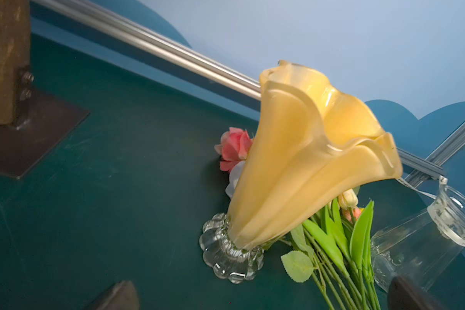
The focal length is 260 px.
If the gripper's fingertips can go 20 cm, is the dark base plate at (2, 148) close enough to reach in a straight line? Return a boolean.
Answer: False
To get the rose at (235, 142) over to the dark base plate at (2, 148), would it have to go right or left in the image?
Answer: Left.
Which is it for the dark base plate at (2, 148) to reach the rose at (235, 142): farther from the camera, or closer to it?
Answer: Farther.
